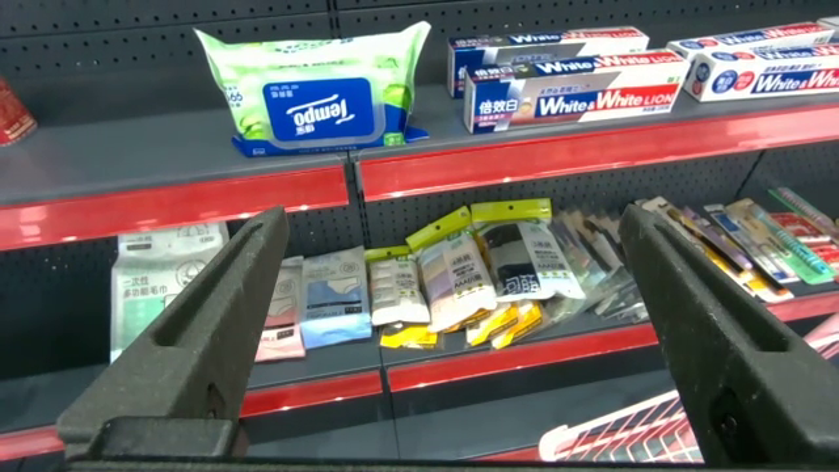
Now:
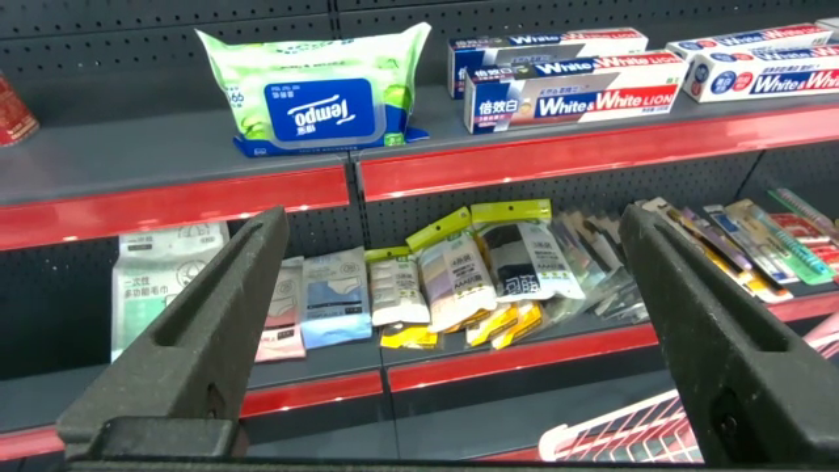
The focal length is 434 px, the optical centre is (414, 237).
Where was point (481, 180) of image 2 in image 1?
[481, 180]
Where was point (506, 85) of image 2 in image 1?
[506, 85]
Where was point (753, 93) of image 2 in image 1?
[754, 93]
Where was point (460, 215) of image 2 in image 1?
[460, 215]
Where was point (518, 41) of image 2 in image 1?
[518, 40]
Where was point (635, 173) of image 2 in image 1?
[635, 173]
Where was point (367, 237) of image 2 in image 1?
[367, 237]
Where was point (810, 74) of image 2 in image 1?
[812, 73]
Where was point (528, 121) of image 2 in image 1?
[529, 120]
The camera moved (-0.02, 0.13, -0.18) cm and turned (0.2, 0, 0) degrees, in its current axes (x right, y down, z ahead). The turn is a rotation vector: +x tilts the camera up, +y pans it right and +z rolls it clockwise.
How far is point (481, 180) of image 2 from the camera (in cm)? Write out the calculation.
Same point in image 1: (481, 180)
Lens distortion: small
With the camera's turn undone = (481, 180) rotated by (-0.2, 0, 0) degrees = (481, 182)
Disparity in y = 182 - 180 = 2 px, too small to triangulate
Depth by eye: about 44.4 cm
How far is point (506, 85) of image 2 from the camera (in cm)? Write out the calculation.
Same point in image 1: (506, 85)
Lens distortion: small
With the camera's turn undone = (506, 85) rotated by (-0.2, 0, 0) degrees = (506, 87)
Disparity in y = 87 - 85 = 2 px, too small to triangulate
Depth by eye: about 42.0 cm
